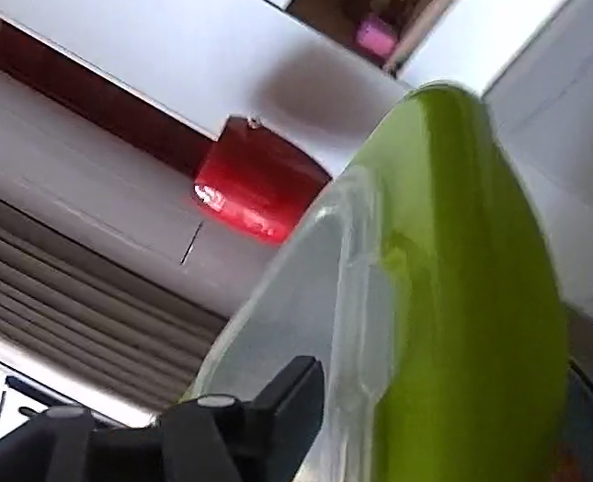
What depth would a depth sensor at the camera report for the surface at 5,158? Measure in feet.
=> Approx. 6.4 ft
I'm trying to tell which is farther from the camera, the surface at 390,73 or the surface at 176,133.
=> The surface at 176,133
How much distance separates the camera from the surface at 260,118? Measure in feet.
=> Approx. 6.1 ft
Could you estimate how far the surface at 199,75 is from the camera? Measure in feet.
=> Approx. 5.9 ft
